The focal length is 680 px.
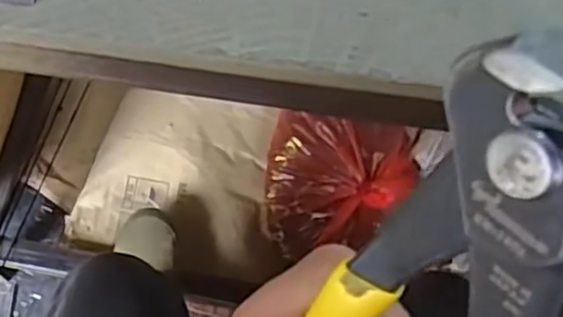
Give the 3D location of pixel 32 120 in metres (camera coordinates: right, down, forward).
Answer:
(-0.416, -0.063, 1.090)

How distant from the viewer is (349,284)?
14.3 centimetres

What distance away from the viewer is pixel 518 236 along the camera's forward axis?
10.7cm

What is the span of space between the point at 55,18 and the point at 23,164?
30.19 inches

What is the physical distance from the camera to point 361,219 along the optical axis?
1021 mm

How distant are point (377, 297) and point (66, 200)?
1.079 meters

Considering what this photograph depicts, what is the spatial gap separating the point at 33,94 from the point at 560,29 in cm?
91.4

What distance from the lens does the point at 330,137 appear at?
3.448 feet

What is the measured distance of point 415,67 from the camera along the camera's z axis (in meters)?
0.358

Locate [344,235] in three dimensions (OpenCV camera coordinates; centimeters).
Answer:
(8.4, 10.9, 102.3)

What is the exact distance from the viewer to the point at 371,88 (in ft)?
1.170

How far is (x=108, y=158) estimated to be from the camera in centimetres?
106.7

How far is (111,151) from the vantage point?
1068mm

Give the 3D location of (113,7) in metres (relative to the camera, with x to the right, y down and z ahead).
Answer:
(-0.091, -0.082, 0.356)

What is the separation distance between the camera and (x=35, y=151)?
107.4 centimetres
